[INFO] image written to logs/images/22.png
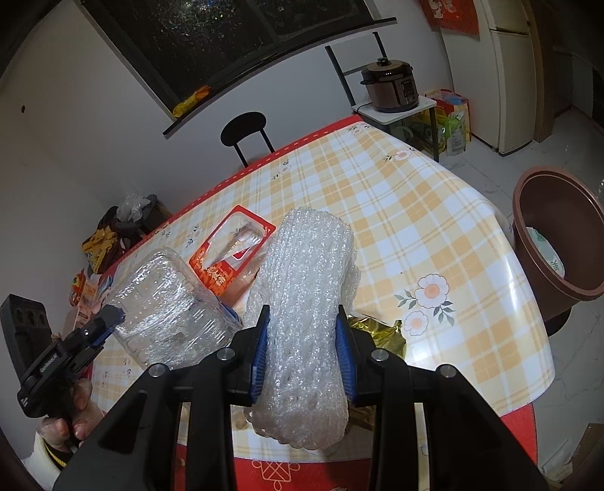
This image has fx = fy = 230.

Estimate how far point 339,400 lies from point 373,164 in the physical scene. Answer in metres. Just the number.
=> 0.385
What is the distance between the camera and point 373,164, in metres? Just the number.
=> 0.378
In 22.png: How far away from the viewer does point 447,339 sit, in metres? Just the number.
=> 0.188
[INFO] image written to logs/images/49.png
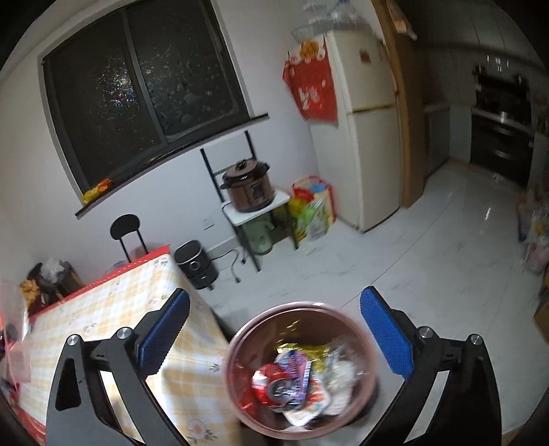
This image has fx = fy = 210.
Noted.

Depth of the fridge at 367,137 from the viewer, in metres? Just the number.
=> 1.103
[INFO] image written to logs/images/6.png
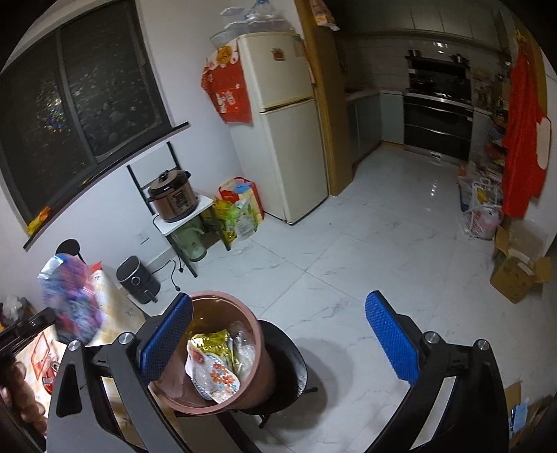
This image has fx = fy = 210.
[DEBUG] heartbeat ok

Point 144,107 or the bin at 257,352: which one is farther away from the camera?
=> point 144,107
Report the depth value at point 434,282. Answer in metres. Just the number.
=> 0.998
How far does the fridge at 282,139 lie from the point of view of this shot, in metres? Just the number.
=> 1.262
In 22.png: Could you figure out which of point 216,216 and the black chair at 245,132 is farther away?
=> black chair at 245,132
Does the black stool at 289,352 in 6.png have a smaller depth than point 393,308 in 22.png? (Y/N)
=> N.
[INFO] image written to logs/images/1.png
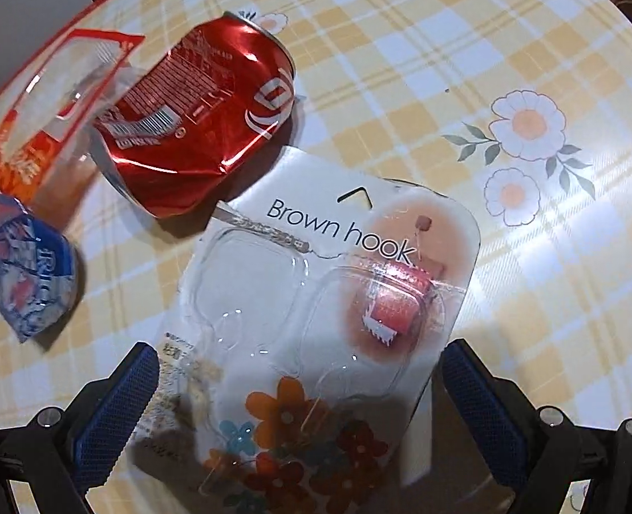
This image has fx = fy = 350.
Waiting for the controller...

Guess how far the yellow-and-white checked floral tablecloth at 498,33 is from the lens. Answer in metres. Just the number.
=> 0.147
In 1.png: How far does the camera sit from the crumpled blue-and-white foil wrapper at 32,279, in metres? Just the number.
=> 0.154
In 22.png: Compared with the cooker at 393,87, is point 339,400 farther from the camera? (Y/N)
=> N.
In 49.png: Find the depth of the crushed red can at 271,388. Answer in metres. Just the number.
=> 0.305
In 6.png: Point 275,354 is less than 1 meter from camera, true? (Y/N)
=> Y.
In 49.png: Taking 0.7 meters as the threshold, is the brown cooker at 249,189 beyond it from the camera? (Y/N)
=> Y.
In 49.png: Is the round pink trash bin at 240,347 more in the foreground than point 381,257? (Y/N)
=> Y.
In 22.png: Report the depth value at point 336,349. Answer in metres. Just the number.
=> 0.089
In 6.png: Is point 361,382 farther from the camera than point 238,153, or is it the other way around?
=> point 238,153
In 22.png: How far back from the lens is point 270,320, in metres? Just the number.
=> 0.097
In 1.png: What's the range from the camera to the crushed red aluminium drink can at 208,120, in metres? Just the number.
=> 0.147
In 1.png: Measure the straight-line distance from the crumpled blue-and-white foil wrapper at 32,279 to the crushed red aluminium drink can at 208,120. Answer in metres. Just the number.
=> 0.138
